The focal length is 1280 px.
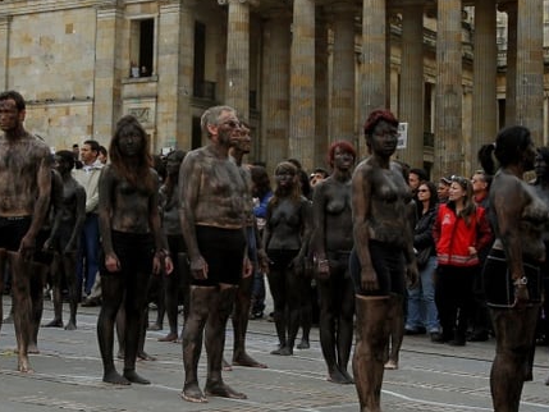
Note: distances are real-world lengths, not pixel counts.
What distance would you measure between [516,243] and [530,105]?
3106cm

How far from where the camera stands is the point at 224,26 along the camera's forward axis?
4840 cm

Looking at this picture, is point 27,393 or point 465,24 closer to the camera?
point 27,393

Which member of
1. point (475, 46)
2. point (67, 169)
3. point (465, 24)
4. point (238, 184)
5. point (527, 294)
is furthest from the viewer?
point (465, 24)

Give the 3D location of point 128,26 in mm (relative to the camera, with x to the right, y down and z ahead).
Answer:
(-5349, -6606, 46809)

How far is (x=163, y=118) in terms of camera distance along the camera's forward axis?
45.5 meters

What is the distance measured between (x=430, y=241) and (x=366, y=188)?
364 inches

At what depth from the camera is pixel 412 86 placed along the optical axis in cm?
4404

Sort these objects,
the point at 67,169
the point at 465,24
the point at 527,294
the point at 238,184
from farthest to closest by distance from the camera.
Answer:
the point at 465,24, the point at 67,169, the point at 238,184, the point at 527,294

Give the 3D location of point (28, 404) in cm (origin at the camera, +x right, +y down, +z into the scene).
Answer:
(-175, 142, 909)

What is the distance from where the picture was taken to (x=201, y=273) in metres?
9.85

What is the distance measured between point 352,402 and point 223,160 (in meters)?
2.14

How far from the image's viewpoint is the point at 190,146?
4642 centimetres

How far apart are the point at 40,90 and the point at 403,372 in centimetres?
3715

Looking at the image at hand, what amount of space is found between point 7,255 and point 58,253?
630 cm

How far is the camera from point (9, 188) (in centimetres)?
1130

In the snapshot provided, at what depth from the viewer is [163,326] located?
17.8m

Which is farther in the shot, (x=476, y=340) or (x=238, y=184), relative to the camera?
(x=476, y=340)

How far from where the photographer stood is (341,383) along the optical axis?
11471 mm

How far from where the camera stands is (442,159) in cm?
4000

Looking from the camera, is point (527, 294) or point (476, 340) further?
point (476, 340)

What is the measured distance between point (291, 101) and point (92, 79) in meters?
7.85

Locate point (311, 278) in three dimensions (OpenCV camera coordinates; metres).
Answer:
(0.42, 0.82, 14.75)
